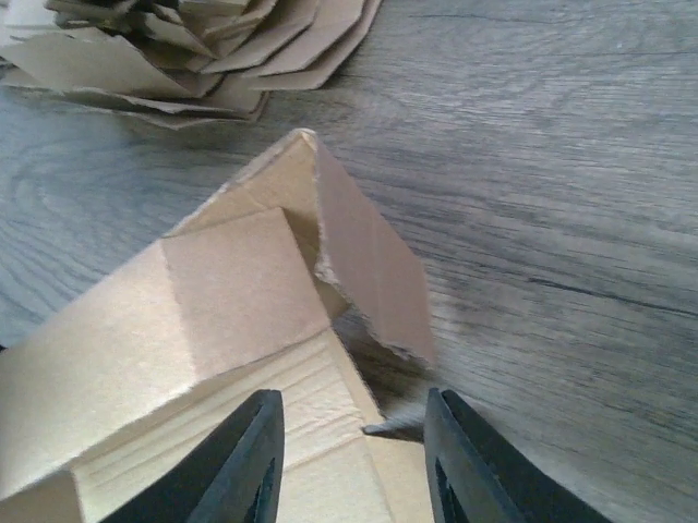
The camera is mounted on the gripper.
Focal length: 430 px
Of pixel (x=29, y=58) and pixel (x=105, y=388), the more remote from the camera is pixel (x=29, y=58).
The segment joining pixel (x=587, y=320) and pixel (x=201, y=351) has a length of 14.1cm.
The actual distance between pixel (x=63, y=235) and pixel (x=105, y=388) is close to 27.7cm.
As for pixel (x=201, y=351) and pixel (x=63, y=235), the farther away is pixel (x=63, y=235).
